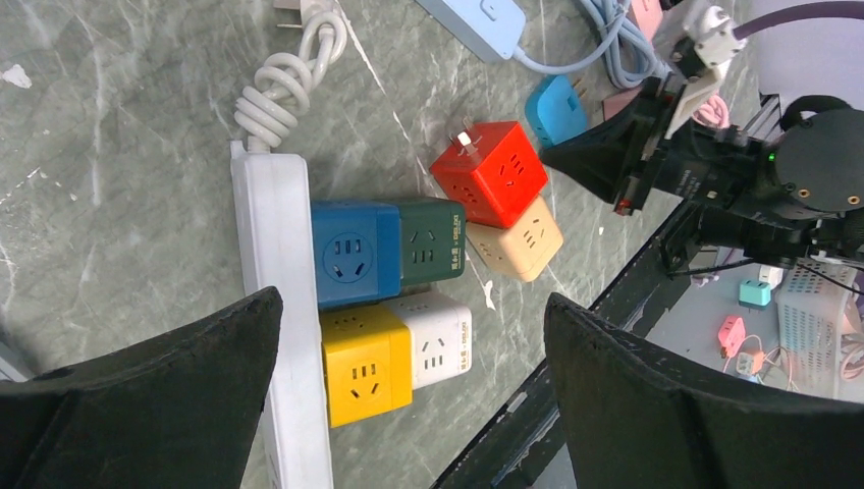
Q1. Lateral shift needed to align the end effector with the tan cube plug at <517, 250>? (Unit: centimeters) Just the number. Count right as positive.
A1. +7.4

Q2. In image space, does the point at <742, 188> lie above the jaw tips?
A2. yes

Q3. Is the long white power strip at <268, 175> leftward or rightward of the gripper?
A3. left

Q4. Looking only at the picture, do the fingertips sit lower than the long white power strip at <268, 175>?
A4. yes

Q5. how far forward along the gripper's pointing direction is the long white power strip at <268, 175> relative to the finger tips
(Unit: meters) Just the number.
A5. 0.081

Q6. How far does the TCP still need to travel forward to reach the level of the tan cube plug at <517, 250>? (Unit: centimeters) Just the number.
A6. 14.3

